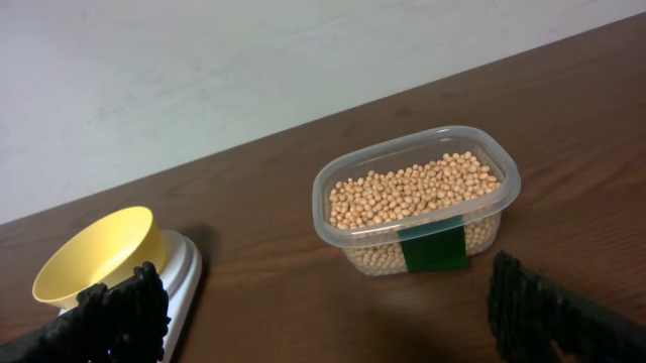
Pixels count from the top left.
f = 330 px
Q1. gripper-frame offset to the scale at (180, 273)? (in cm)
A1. Measured from the fingertips in the gripper's frame, the scale at (180, 273) lies 14.4 centimetres to the left, 15.4 centimetres down and 18.9 centimetres forward.

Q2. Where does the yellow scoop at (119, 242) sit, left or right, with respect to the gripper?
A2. Left!

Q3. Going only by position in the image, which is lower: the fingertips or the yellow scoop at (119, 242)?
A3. The fingertips are lower in the image.

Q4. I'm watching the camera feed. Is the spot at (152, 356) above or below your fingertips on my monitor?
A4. The spot at (152, 356) appears below the fingertips in the frame.

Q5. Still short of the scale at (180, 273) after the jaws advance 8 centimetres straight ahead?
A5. Yes

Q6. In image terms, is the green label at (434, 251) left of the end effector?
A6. No

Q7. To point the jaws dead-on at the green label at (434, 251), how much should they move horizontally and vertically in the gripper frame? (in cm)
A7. Shift 8.7 centimetres to the right and 8.3 centimetres down.

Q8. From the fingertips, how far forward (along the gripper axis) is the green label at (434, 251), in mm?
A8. Roughly 134 millimetres ahead of the tips.

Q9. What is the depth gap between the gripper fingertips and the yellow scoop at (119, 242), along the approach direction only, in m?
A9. The yellow scoop at (119, 242) is 0.231 metres ahead.

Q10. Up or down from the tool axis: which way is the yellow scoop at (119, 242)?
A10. It's down.

